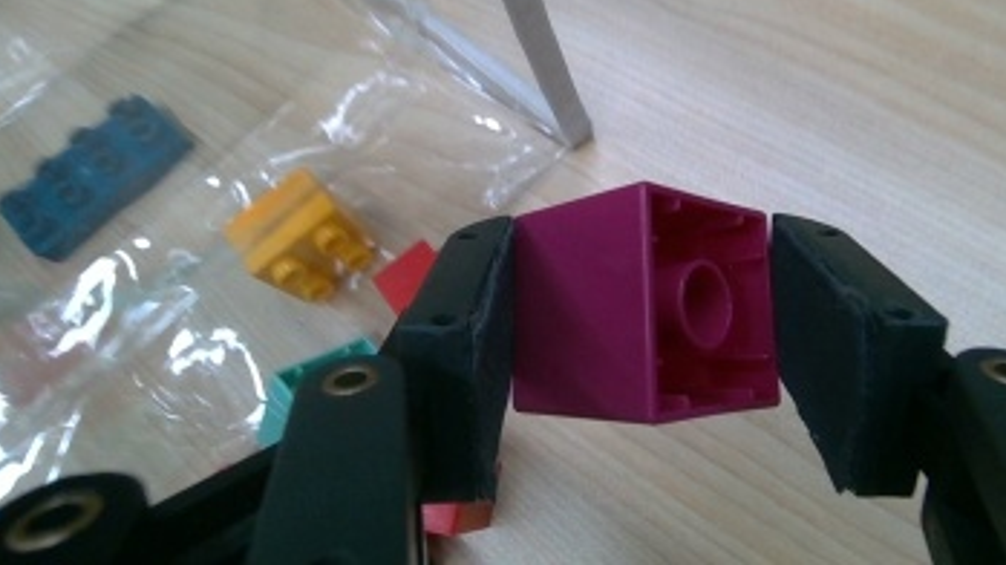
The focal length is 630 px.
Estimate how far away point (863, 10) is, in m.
0.229
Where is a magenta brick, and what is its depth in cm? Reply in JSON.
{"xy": [644, 304], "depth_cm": 8.6}
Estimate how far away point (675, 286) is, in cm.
9.3
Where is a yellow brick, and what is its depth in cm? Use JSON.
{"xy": [295, 232], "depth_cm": 18.6}
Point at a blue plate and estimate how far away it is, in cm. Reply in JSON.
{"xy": [93, 174], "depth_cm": 23.6}
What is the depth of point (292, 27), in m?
0.262
